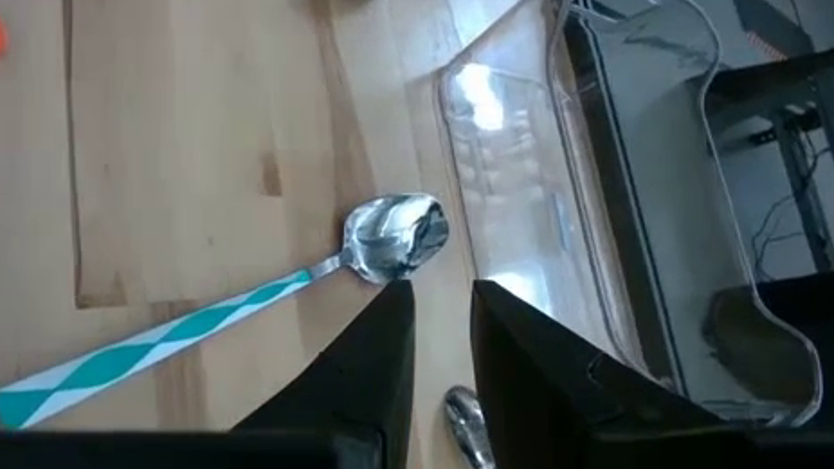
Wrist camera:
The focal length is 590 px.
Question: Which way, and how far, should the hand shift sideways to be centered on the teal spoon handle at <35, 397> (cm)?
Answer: left: 12.5

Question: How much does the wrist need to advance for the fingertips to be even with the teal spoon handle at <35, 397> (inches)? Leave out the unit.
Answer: 2.2

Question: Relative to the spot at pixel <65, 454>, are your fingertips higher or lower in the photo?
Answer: higher

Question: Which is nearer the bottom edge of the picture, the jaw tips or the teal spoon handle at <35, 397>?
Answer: the teal spoon handle at <35, 397>

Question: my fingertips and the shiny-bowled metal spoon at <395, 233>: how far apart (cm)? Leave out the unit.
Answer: 16.7

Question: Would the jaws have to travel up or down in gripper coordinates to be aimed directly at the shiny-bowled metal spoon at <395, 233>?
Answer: down

